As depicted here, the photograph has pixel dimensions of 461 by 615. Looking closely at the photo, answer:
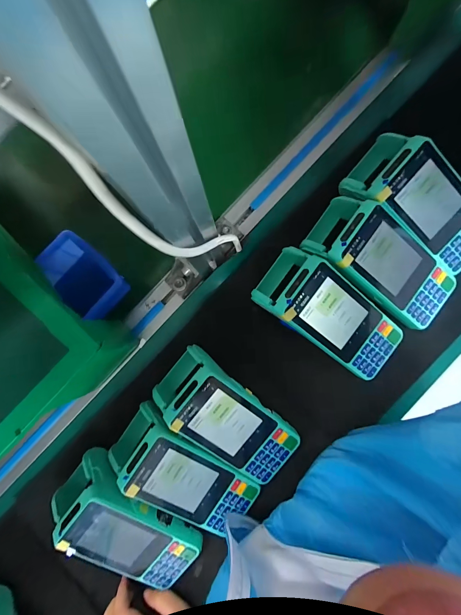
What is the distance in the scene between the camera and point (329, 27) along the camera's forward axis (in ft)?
1.19

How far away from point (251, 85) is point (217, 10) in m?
0.09

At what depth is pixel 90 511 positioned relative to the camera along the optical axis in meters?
0.28

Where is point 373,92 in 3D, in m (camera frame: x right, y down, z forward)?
(0.190, -0.286, 0.360)

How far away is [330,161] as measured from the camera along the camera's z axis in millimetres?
355

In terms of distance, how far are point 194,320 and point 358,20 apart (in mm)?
449

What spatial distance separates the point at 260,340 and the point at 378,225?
18.5 cm

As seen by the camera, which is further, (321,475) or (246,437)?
(246,437)

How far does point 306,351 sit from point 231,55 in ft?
1.40

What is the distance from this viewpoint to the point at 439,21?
31.5 centimetres

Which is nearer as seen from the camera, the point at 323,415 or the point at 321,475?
the point at 321,475

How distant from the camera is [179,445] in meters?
0.29

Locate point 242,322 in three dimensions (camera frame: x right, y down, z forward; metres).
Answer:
(0.016, 0.019, 0.343)

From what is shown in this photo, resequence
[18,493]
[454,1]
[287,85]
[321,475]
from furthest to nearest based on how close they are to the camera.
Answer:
[287,85] > [18,493] > [454,1] > [321,475]

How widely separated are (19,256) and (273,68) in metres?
0.42

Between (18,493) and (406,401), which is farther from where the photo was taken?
(18,493)

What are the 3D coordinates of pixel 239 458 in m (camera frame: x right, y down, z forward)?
(0.010, 0.169, 0.303)

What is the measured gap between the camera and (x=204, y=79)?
0.40 meters

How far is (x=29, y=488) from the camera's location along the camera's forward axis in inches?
14.02

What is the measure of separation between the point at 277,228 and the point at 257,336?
0.14 metres

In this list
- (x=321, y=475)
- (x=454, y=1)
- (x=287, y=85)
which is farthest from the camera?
(x=287, y=85)

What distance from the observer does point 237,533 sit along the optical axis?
30.4 centimetres

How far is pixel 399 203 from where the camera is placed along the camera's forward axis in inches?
11.46
